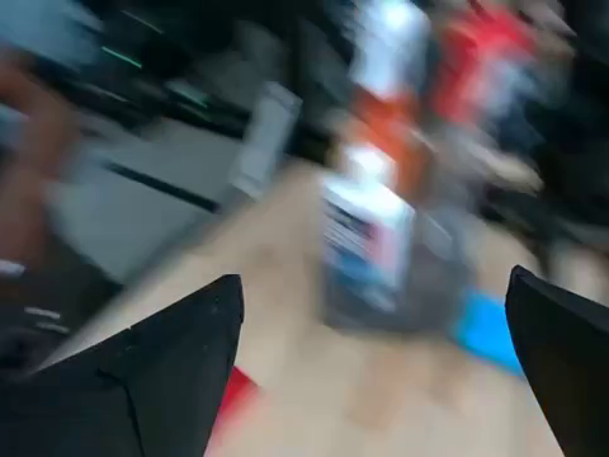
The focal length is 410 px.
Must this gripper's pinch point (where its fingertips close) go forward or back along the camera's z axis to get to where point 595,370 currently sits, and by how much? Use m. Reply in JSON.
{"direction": "back", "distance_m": 0.039}

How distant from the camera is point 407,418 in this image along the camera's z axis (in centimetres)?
33.2

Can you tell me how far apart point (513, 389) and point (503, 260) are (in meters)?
0.170

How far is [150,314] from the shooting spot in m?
0.413

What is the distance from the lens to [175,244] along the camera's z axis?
48.8 cm

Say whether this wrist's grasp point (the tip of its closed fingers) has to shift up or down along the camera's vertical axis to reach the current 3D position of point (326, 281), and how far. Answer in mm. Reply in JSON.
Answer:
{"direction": "down", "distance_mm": 30}

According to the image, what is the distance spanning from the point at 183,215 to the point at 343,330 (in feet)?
0.842

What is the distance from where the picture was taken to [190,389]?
3.13 inches

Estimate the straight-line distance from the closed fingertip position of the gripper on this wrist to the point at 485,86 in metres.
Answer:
0.205

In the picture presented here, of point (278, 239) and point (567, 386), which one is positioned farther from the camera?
point (278, 239)

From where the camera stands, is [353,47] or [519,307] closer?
[519,307]

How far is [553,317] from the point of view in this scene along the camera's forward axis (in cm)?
8.0

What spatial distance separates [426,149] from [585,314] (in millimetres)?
244

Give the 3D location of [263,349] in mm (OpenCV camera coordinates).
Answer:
(-37, 111, 383)

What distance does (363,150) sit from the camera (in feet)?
0.982

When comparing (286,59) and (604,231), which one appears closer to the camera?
(604,231)

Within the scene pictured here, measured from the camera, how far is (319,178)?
0.601 metres

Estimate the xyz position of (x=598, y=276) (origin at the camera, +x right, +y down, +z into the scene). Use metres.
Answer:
(0.338, 0.055, 0.444)

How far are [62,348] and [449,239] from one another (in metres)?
0.342

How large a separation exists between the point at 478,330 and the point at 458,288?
0.063 metres

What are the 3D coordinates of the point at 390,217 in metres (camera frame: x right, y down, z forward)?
(0.064, -0.008, 0.302)

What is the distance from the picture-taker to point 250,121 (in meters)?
0.714

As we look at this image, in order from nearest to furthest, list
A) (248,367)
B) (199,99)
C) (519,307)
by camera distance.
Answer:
(519,307)
(248,367)
(199,99)

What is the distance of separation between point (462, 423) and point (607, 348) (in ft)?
1.009

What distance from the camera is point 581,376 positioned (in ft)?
0.237

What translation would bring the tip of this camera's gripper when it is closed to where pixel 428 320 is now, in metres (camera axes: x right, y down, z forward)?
(0.092, 0.066, 0.260)

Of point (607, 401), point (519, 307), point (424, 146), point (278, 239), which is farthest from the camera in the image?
point (278, 239)
